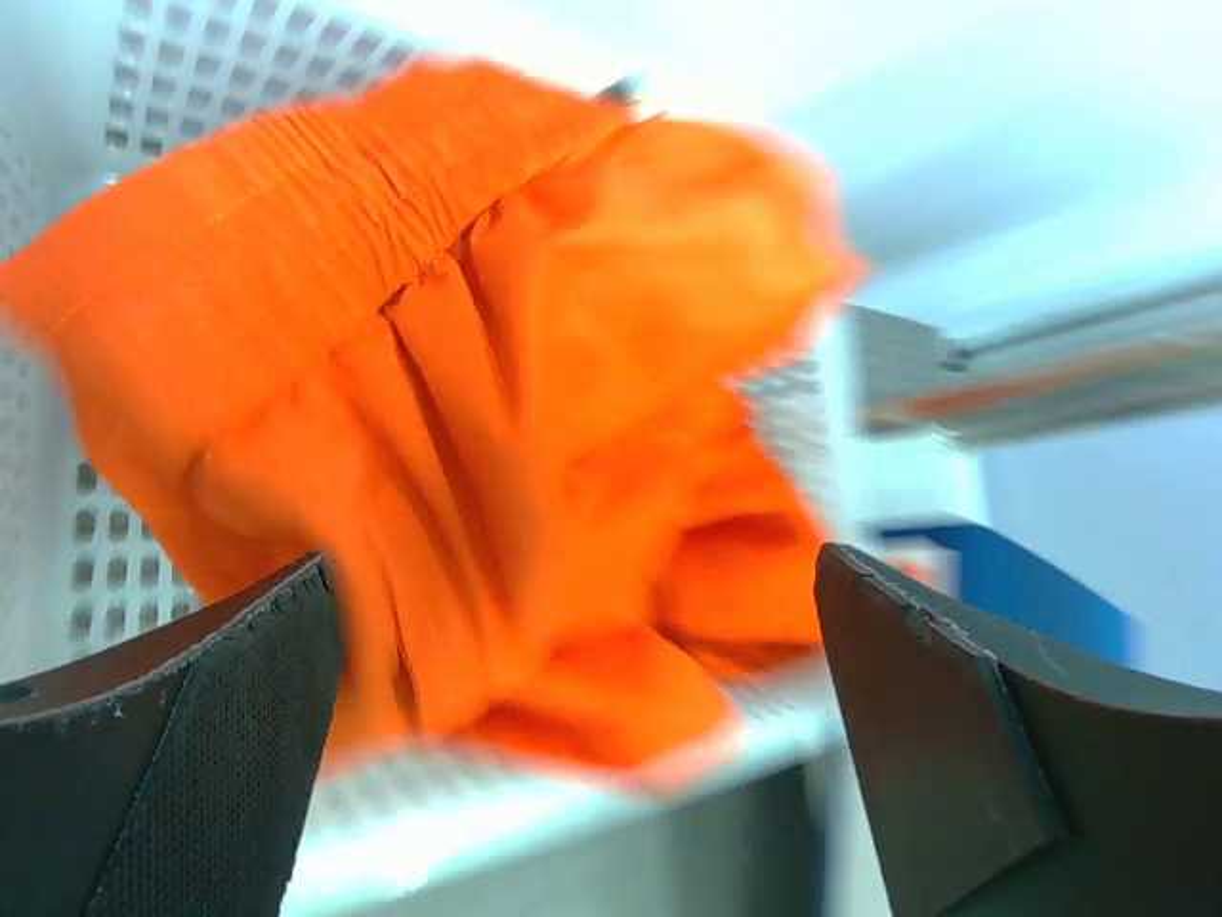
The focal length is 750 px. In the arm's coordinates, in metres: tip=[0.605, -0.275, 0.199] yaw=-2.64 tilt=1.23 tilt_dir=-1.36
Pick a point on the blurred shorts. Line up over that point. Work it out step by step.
Blurred shorts: at (518, 440)
Going straight down, the gripper lands at: (514, 568)
Gap right in the picture: about -0.004 m
Gap up in the picture: about 0.028 m
Picture right, in the arm's axes = (cos(yaw), sin(yaw)) = (cos(-2.64), sin(-2.64)) = (-0.877, -0.481)
Picture up, in the arm's axes = (-sin(yaw), cos(yaw)) = (0.481, -0.877)
Move = gap right * picture right + gap up * picture up = -0.004 * (-0.877, -0.481) + 0.028 * (0.481, -0.877) = (0.017, -0.023) m
New position = tip + move = (0.605, -0.275) + (0.017, -0.023) = (0.622, -0.298) m
Distance to move = sqrt(0.017^2 + (-0.023)^2) = 0.029 m
Lined up already (within 0.02 m)? 0.029 >= 0.02, so no
